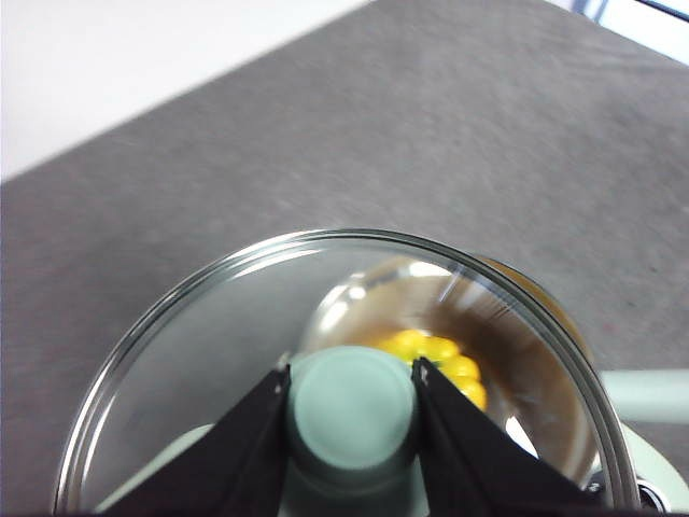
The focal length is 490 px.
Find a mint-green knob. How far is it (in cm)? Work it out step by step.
Pixel: (352, 395)
Opposite edges: (351, 346), (351, 492)
Span in pixels = 492 - 346 = 146 px
Real span ≈ 3.0 cm
Depth = focal length × real span / span in pixels = 490 × 3.0 / 146 = 10.1 cm
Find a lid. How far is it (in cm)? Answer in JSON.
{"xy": [405, 296], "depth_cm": 17.1}
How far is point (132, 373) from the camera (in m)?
0.148
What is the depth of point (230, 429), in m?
0.088
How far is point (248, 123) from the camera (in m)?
0.568
